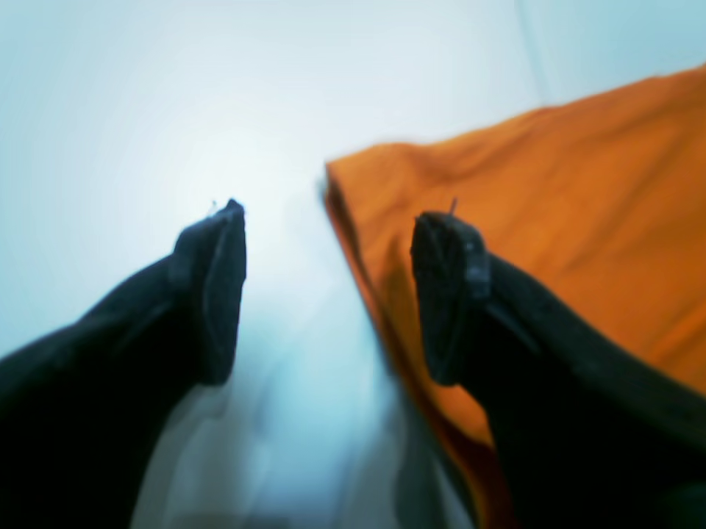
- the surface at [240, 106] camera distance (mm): 130
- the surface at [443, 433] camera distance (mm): 142
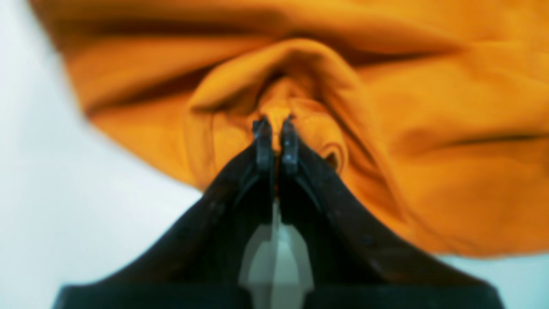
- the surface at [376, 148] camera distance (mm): 125
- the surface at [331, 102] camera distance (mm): 127
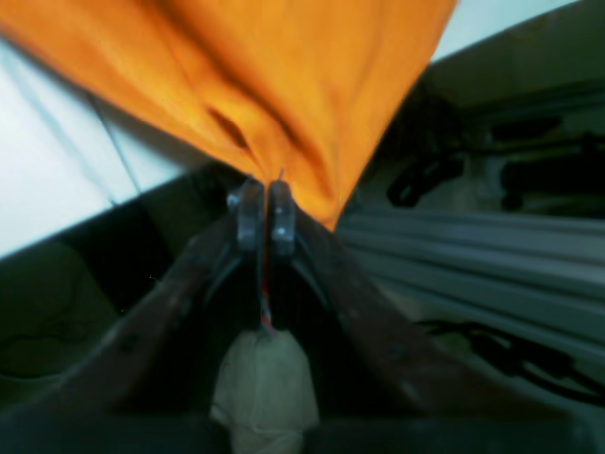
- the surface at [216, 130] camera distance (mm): 119
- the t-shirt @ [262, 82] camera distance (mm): 123
